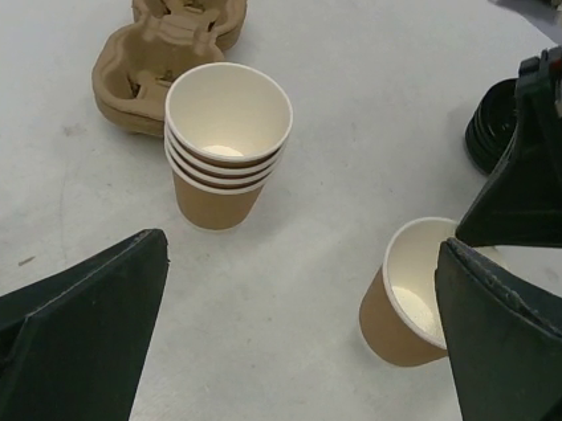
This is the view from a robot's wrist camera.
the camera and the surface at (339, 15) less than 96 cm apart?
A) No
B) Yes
B
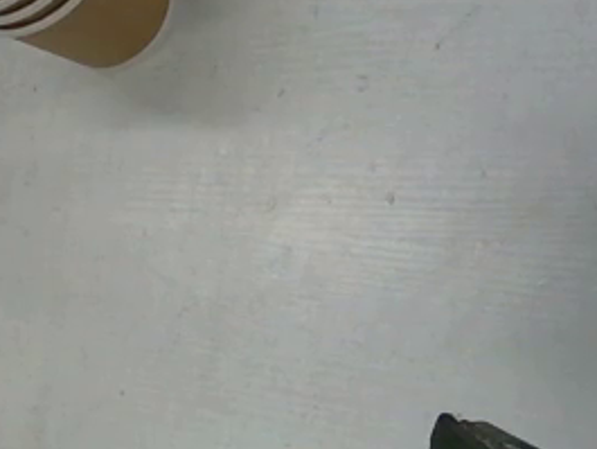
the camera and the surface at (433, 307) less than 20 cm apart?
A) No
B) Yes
A
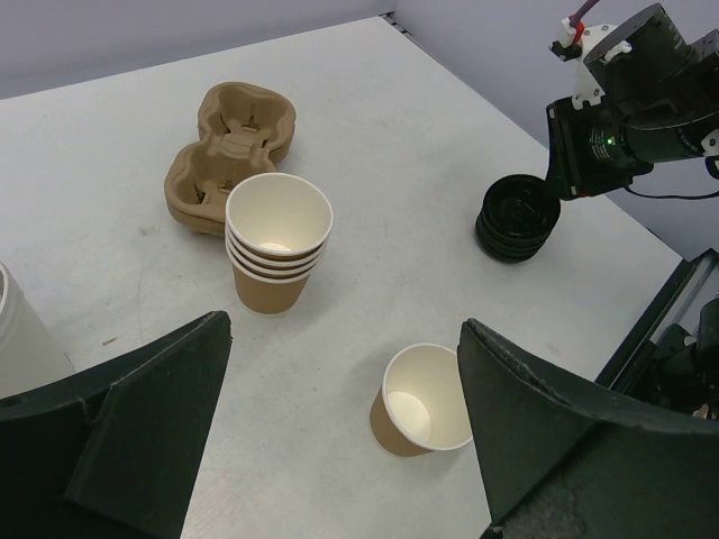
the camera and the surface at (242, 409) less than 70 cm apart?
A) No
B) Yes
B
